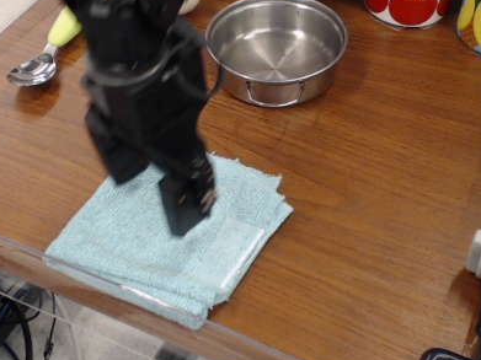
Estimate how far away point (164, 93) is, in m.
0.366
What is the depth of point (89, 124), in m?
0.412
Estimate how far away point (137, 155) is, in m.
0.440
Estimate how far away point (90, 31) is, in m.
0.333
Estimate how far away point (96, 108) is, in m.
0.412
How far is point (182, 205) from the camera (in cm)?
38.2
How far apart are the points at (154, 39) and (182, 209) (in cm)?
9.0
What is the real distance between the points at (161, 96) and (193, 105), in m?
0.026
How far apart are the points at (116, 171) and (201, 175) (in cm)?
9.3
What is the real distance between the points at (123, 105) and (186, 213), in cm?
7.6
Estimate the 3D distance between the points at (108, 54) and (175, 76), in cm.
3.8
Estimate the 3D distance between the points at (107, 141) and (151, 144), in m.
0.054
